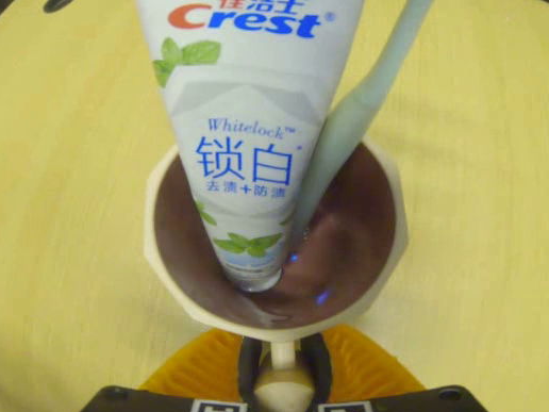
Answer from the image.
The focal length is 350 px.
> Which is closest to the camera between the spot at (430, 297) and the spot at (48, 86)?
Pretty sure it's the spot at (430, 297).
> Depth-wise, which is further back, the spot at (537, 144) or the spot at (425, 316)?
The spot at (537, 144), I'd say.
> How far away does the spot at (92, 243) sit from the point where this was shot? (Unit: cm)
Close to 20.4 cm.
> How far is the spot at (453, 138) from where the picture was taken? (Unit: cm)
I'd estimate 21.8 cm.
